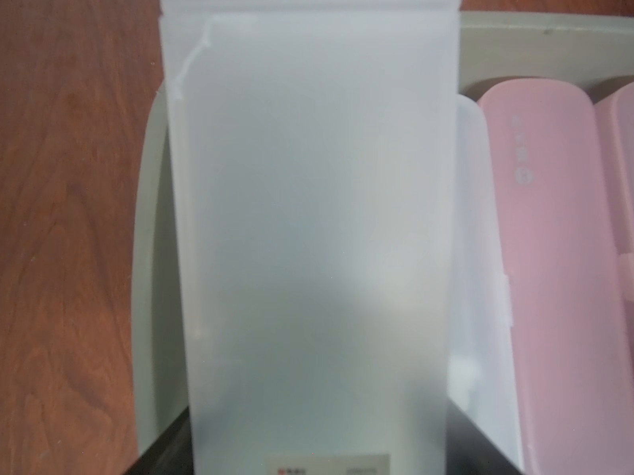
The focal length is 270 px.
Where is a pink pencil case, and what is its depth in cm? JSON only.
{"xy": [578, 408], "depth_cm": 14.7}
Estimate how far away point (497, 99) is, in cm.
15.5
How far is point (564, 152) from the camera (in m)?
0.157
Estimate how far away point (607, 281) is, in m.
0.152
